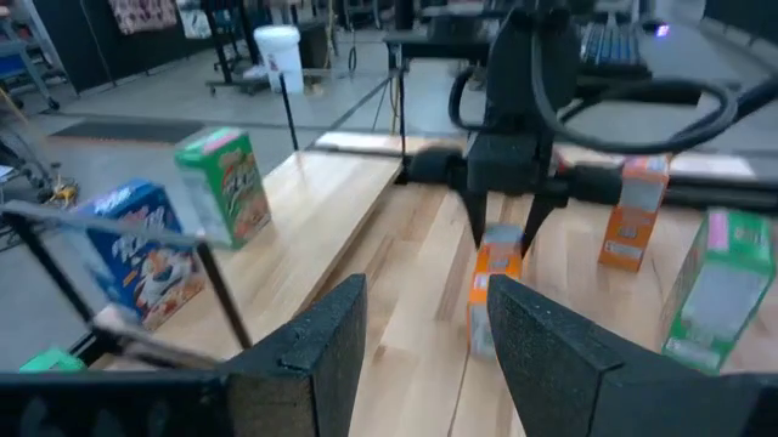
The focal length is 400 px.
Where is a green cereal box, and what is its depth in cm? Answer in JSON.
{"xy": [214, 159], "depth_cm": 40.6}
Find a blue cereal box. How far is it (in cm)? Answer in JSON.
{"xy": [147, 272], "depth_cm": 34.8}
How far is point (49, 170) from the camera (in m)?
2.693
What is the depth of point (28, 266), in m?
2.010
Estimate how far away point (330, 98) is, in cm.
381.8
